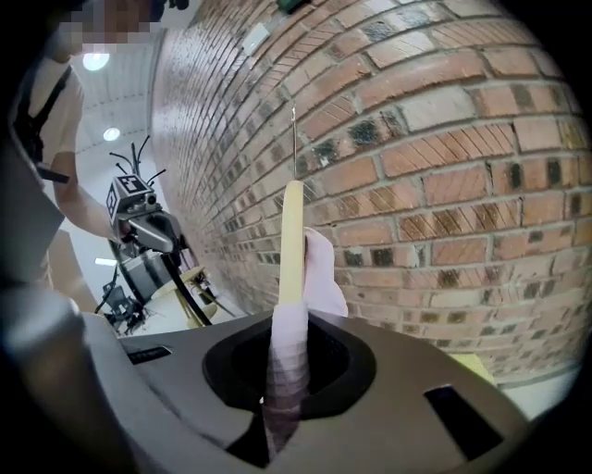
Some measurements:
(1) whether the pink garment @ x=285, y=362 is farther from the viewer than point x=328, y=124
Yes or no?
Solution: no
